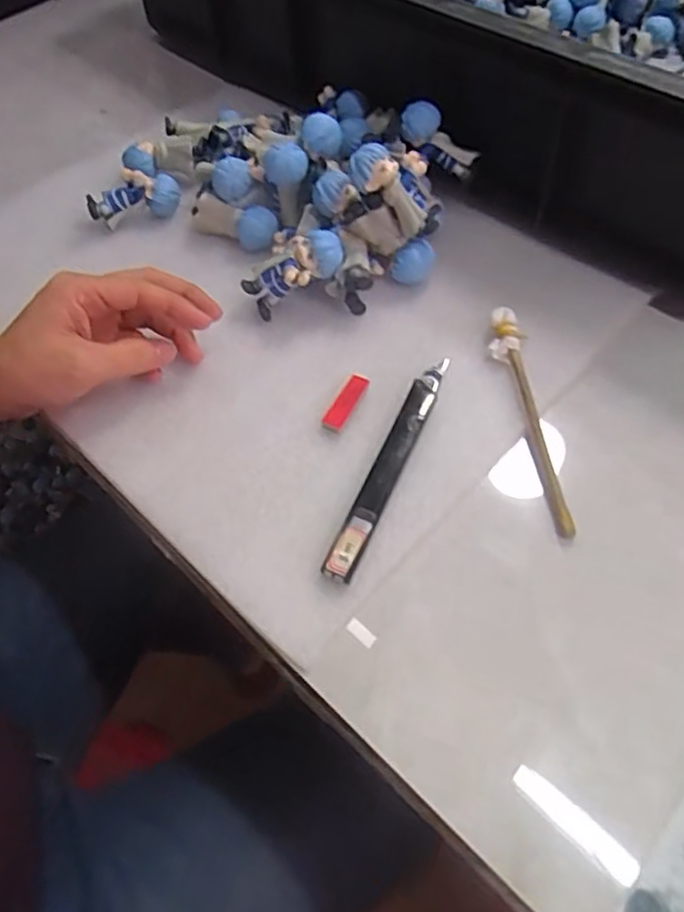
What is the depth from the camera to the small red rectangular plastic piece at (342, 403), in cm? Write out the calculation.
Edges: (362, 376), (327, 430)
Physical span across the line of sight ≈ 3.5 cm
Span in pixels = sqrt((362 - 327)^2 + (430 - 376)^2) = 64 px
Focal length ≈ 700 px
Distance = focal length * physical span / span in pixels = 700 * 3.5 / 64 = 38.3 cm
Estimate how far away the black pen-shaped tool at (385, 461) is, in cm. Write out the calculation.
Edges: (441, 361), (335, 580)
Physical span across the line of sight ≈ 12.5 cm
Span in pixels = sqrt((441 - 335)^2 + (580 - 361)^2) = 243 px
Distance = focal length * physical span / span in pixels = 700 * 12.5 / 243 = 36.0 cm
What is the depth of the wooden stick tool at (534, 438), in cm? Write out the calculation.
Edges: (497, 307), (562, 539)
Physical span across the line of sight ≈ 12.8 cm
Span in pixels = sqrt((562 - 497)^2 + (539 - 307)^2) = 241 px
Distance = focal length * physical span / span in pixels = 700 * 12.8 / 241 = 37.2 cm
